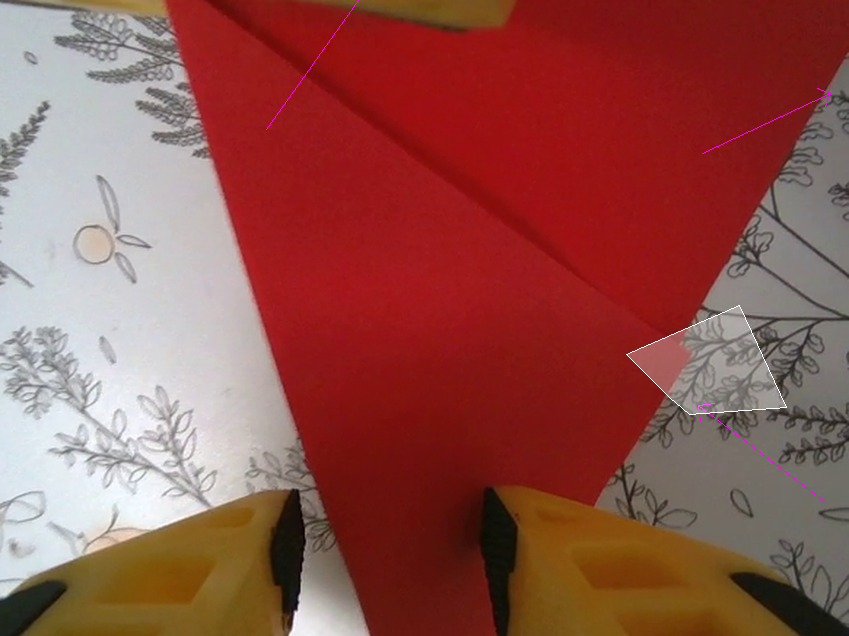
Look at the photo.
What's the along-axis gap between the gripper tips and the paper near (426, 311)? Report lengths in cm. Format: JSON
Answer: {"answer_cm": 2.5}
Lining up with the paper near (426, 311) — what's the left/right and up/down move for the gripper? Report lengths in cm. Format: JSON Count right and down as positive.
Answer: {"right_cm": 0.6, "down_cm": -2.5}
